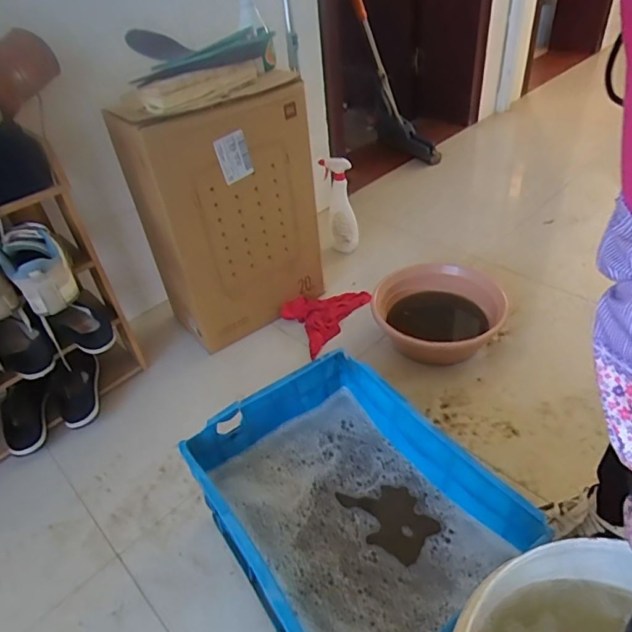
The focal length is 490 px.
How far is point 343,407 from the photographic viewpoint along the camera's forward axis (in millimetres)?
936

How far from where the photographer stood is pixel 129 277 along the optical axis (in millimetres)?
1309

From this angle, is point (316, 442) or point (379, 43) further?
point (379, 43)

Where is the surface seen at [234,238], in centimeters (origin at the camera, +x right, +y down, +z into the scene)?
(-19.0, -18.1, 113.9)

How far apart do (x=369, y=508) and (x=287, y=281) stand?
0.687m

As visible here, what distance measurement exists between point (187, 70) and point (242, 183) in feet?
0.797

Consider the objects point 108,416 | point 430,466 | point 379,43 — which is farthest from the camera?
point 379,43

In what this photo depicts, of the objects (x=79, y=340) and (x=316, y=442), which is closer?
(x=316, y=442)

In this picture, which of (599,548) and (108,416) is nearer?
(599,548)

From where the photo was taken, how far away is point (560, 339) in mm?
1155

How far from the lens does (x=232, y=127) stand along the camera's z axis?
39.50 inches

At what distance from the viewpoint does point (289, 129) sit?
1096 mm

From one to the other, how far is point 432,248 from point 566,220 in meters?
0.617

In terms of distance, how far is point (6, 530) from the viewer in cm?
91.2

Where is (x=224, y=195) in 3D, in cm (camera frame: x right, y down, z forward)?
(-20.0, -26.3, 106.1)

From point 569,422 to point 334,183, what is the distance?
0.907m

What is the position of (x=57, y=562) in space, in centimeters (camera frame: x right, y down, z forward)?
(-46.4, 44.3, 87.4)

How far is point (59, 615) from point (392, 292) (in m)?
0.958

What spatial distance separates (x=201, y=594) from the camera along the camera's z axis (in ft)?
2.696

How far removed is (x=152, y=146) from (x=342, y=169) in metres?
0.632

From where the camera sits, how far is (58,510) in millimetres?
936

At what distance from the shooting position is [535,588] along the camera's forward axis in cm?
51.7

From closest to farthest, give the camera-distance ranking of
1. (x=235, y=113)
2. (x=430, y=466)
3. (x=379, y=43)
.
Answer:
(x=430, y=466), (x=235, y=113), (x=379, y=43)
